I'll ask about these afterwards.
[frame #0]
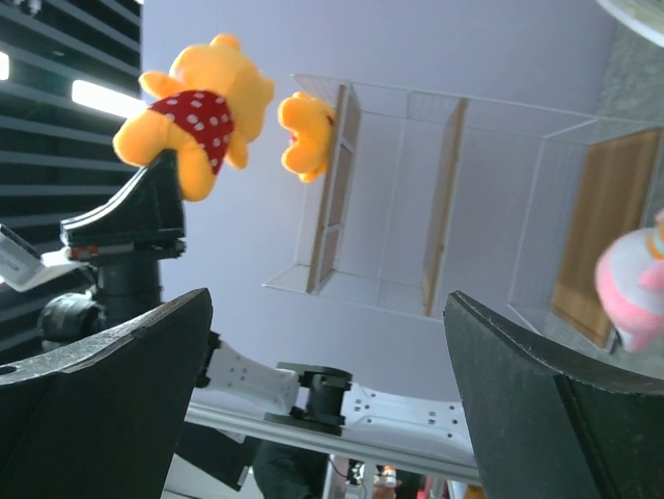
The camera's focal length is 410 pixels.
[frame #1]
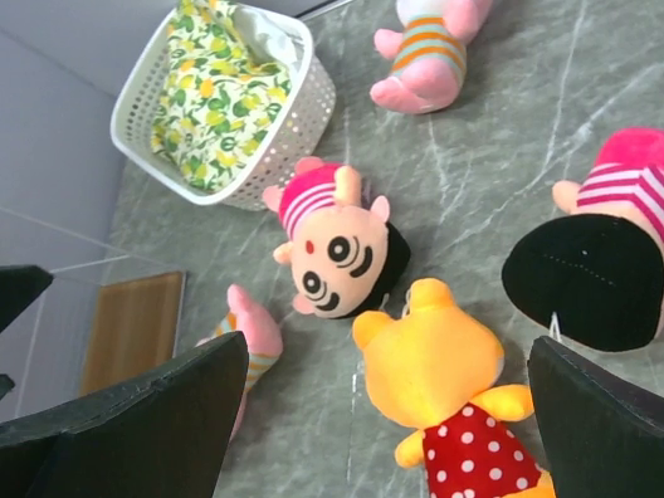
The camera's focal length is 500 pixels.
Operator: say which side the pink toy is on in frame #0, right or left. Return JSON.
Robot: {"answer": "right"}
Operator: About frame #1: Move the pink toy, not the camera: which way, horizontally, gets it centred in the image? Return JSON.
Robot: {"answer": "left"}
